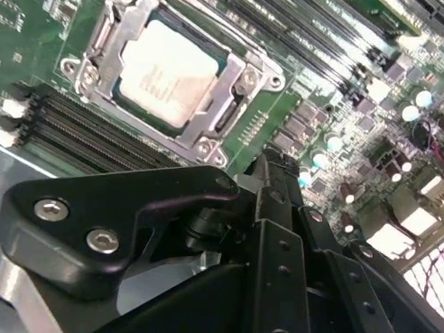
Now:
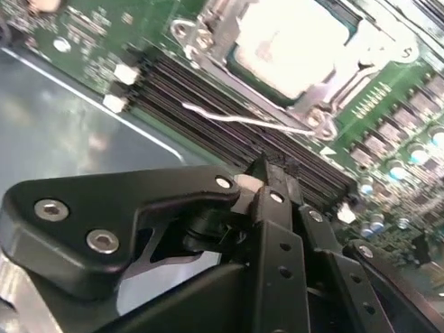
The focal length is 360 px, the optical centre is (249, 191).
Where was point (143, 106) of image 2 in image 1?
[36, 141]
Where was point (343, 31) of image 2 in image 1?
[213, 63]
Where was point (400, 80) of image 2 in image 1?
[275, 108]
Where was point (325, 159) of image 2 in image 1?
hidden
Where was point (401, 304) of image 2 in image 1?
on the gripper
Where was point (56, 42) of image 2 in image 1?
out of view
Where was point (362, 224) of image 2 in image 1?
hidden
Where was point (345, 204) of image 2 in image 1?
hidden
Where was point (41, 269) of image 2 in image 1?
on the gripper
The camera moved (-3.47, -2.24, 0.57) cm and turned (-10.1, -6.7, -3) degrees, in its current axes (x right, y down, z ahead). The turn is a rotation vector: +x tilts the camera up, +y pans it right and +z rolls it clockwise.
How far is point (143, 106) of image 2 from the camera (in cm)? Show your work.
Same point in image 1: (36, 141)
Lens distortion: small
Without the rotation = (36, 141) rotated by (10.1, 6.7, 3) degrees = (86, 69)
Disparity in x = 86 - 143 = -57 px
Pixels from centre = 86 - 249 = -163 px
Depth = (focal length * move right - pixels from centre * move ahead) / disparity = (360 * (-3.47) - (-163) * 0.57) / (-57) = (-1249.2 - (-92.91)) / (-57) = -1156.29 / (-57) = 20.3 cm
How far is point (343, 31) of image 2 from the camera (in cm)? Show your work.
Same point in image 1: (213, 63)
Lens distortion: small
Without the rotation = (213, 63) rotated by (10.1, 6.7, 3) degrees = (263, -14)
Disparity in x = 263 - 343 = -80 px
Pixels from centre = 263 - 249 = 14 px
Depth = (focal length * move right - pixels from centre * move ahead) / disparity = (360 * (-3.47) - 14 * 0.57) / (-80) = (-1249.2 - 7.98) / (-80) = -1257.18 / (-80) = 15.7 cm
